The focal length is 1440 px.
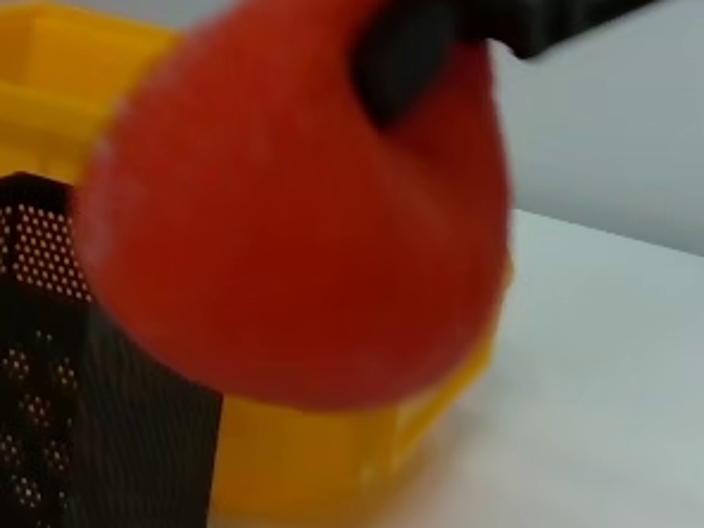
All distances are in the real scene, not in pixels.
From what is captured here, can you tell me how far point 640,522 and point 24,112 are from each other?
24.8cm

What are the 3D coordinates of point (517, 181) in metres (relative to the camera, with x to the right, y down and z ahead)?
(0.101, -0.050, 0.884)

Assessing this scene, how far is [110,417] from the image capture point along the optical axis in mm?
333

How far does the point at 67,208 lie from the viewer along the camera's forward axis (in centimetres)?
39.2

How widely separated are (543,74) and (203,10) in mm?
210

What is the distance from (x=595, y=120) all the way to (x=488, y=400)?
32.4cm

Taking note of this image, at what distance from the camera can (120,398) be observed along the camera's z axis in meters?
0.334

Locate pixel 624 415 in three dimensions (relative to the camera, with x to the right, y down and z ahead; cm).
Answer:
(11.0, 6.1, 59.0)

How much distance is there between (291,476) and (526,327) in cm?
24.4

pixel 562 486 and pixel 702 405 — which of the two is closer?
pixel 562 486

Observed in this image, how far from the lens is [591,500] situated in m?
0.512

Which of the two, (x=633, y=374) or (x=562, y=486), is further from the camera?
(x=633, y=374)

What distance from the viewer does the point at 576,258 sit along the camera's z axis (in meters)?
0.781

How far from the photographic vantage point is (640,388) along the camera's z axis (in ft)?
2.025

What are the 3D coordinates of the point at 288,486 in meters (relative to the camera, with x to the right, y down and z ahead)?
(-0.019, 0.067, 0.447)

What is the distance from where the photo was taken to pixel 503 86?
0.870m

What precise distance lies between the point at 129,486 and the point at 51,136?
0.132m

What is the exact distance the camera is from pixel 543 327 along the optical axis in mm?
669

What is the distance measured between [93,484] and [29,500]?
0.57 inches

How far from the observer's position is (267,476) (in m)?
0.449
